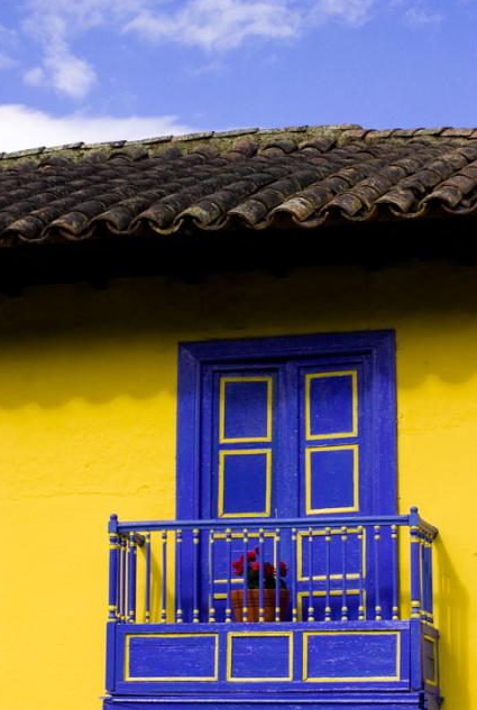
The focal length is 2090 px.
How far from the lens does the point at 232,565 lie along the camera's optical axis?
12.5 meters

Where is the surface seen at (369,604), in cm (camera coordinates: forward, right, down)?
(1235, 78, 147)

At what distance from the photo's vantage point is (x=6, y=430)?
1345cm

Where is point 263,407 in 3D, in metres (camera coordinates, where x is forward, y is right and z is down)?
(13.02, 0.15, 0.33)

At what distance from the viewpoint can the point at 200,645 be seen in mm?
12001

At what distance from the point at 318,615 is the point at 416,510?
3.21 feet

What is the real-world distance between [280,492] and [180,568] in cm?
76

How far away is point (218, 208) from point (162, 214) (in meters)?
0.33

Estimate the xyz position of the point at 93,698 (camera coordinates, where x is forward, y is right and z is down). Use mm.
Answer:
(12667, -877, 2081)

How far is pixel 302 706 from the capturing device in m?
11.7

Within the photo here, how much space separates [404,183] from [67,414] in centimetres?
271

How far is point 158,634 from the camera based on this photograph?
39.7 feet

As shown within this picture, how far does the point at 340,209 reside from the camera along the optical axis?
11994 mm

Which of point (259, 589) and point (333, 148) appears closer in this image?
point (259, 589)

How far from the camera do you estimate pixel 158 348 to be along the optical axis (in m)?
13.3

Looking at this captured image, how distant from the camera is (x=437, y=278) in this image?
12.9 meters

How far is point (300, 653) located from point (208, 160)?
4240 millimetres

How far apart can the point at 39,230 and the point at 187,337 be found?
4.13 feet

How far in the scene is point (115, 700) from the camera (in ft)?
39.5
